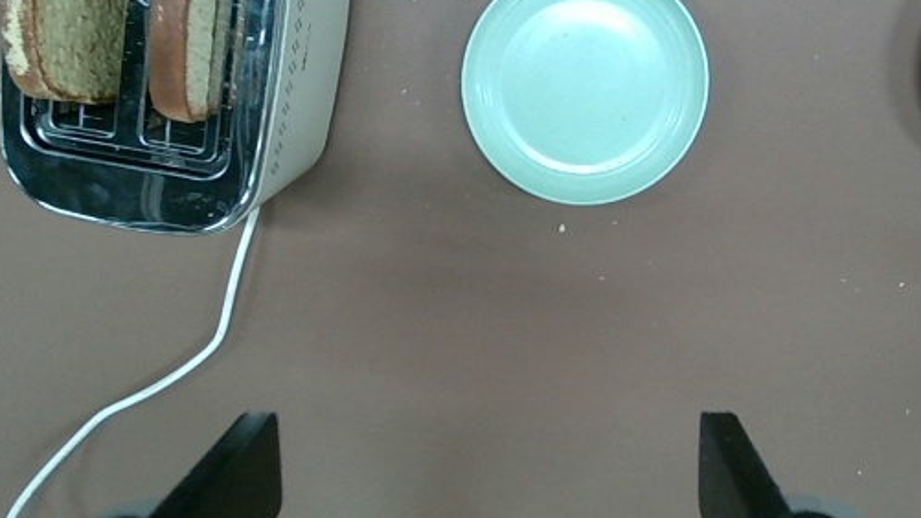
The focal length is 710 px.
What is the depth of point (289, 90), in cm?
44.6
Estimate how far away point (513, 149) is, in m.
0.594
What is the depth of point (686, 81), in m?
0.584
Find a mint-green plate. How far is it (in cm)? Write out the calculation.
Location: (587, 78)
Opposite edges: (462, 81), (708, 81)
Apparent span = 708 − 462 = 246 px
Actual span ≈ 20.0 cm
Depth = focal length × actual span ÷ apparent span = 710 × 20.0 ÷ 246 = 57.7 cm
